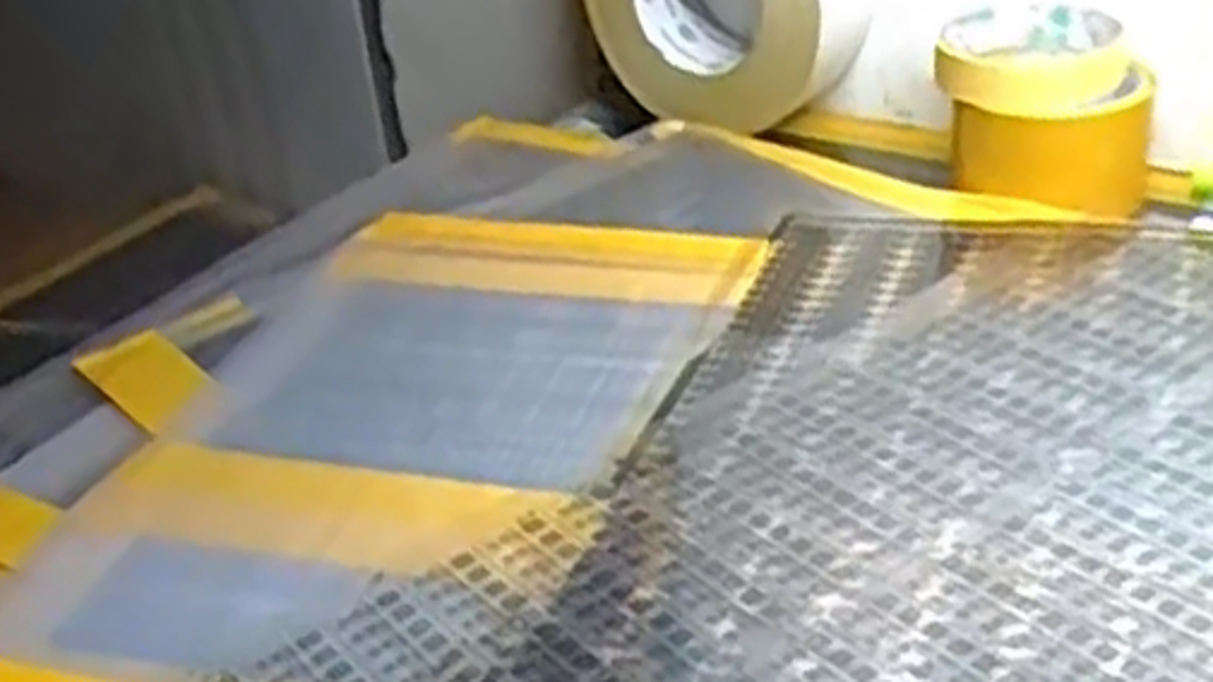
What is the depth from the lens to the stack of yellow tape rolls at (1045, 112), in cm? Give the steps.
Edge pixels: (936, 84), (1156, 84)
Real size across the view ≈ 10.0 cm
Size in pixels = 1156 − 936 = 220 px
Focal length ≈ 1510 px
Depth = focal length × real size ÷ size in pixels = 1510 × 10.0 ÷ 220 = 68.6 cm
